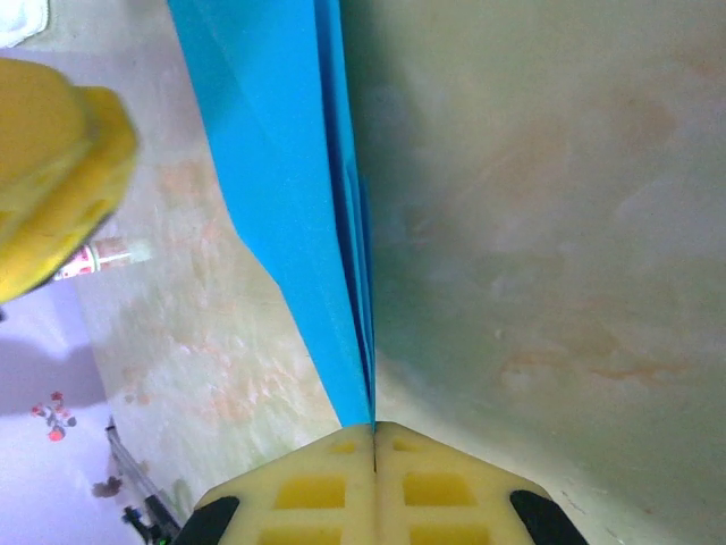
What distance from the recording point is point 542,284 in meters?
0.084

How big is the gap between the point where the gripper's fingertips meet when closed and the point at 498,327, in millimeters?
36

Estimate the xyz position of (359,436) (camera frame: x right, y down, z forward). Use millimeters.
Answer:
(-1, 31, 84)

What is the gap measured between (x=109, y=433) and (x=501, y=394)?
2.419 feet

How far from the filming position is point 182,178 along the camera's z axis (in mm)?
201

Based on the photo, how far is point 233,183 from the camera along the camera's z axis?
154 mm

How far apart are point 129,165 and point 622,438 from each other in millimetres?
126

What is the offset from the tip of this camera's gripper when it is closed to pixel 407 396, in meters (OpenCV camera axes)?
(0.010, -0.003, 0.028)

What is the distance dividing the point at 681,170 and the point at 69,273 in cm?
45.2

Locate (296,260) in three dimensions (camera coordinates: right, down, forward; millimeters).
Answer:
(-22, -4, 138)

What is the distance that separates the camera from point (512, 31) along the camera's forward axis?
7.6 cm

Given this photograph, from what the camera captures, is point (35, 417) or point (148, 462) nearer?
point (148, 462)

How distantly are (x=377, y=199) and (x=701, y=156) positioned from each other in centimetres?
6.7

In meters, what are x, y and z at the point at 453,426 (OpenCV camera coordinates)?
(0.022, 0.039, 0.111)

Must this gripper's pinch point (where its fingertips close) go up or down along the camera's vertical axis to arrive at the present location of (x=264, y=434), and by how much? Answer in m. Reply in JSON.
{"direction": "down", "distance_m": 0.038}

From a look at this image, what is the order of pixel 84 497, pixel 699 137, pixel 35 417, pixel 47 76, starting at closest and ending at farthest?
pixel 699 137 → pixel 47 76 → pixel 35 417 → pixel 84 497

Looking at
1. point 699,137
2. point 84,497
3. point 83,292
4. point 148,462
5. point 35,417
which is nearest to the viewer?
point 699,137

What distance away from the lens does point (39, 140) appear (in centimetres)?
7.8

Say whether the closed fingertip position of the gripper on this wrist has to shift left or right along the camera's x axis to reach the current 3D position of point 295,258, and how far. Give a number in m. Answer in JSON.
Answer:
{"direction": "left", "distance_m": 0.024}

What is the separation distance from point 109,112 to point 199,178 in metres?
0.083

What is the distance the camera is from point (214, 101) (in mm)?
149

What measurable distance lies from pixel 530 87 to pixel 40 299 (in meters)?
0.717

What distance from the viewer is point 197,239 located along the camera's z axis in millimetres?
205

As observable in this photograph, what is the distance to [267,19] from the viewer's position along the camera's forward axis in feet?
0.379

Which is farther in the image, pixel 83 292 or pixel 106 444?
pixel 106 444

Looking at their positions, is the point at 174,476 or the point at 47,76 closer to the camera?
the point at 47,76

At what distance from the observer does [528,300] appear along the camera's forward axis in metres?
0.087
